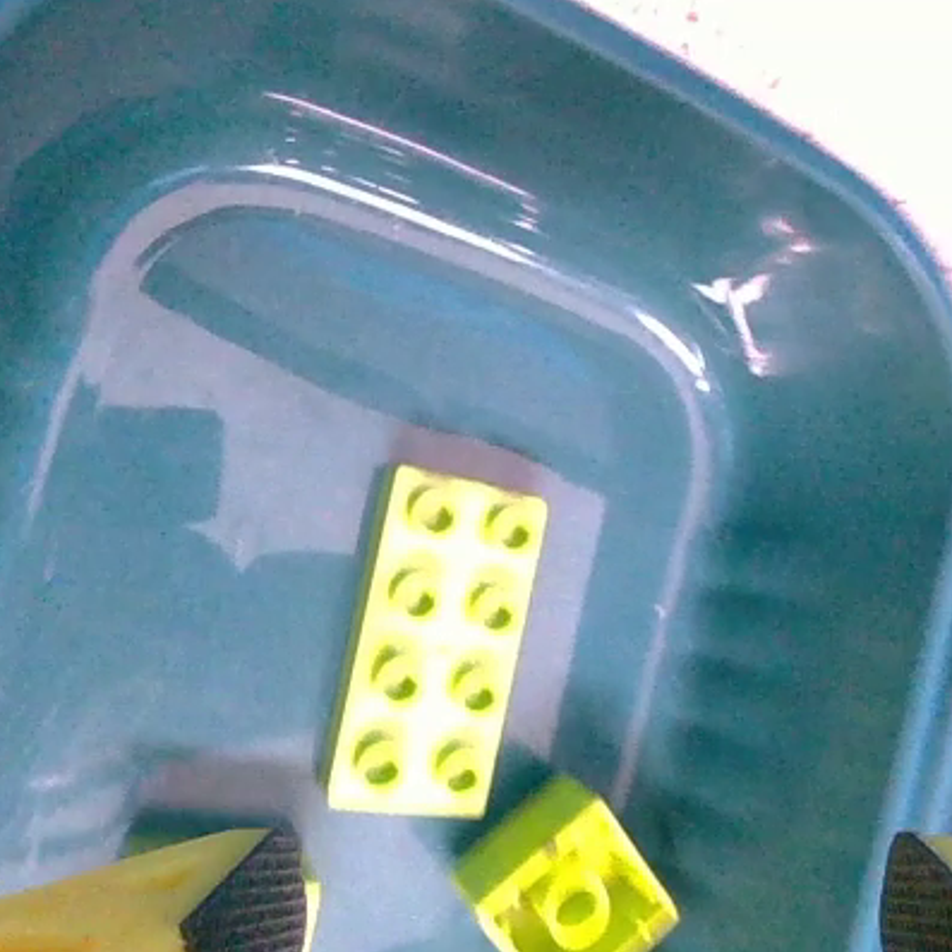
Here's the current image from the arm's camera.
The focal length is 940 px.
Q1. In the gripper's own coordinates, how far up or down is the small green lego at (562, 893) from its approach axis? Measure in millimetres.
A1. The gripper should go 73 mm down.

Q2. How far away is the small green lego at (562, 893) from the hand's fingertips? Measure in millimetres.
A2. I'd put it at 98 mm.

